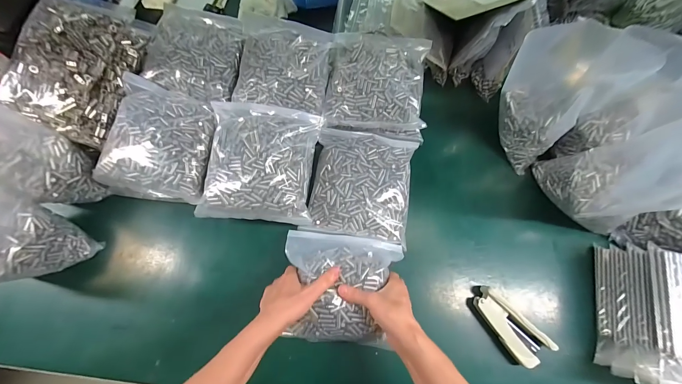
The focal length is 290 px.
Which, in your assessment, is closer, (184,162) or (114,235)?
(184,162)

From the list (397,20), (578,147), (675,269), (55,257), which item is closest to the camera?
(675,269)

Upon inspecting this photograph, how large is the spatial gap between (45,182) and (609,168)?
873mm

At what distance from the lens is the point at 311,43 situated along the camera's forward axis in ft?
1.699

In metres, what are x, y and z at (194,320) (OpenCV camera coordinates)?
(-0.237, 0.208, 0.466)

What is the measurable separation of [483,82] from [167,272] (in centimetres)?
69.4

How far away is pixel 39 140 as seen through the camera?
45.1cm

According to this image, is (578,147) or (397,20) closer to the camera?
(578,147)

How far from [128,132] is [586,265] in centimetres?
80.0

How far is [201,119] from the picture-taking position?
0.483 metres

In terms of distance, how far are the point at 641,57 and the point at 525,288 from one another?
1.231ft

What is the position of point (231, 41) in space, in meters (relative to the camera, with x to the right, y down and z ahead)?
(-0.201, -0.277, 0.530)

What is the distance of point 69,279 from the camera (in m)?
0.495

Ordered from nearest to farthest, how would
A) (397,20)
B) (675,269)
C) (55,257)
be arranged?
(675,269), (55,257), (397,20)

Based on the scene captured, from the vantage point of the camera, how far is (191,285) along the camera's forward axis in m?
0.488

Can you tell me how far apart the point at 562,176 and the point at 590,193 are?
47 millimetres

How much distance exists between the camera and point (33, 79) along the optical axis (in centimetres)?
43.9

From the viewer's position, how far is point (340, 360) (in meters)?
0.448

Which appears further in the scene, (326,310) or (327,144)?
(327,144)

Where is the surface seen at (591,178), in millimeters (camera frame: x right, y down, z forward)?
(390, -21, 448)

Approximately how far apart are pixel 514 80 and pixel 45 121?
2.467 ft

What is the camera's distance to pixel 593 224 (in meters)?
0.493

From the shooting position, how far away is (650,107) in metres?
0.430
